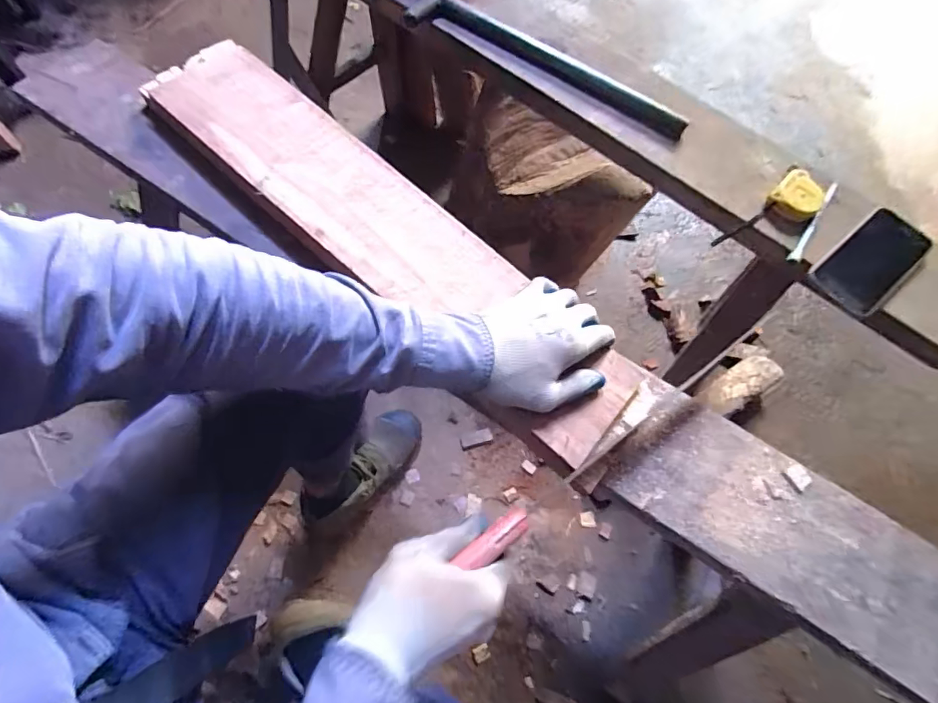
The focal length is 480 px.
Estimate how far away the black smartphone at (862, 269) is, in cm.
56.8
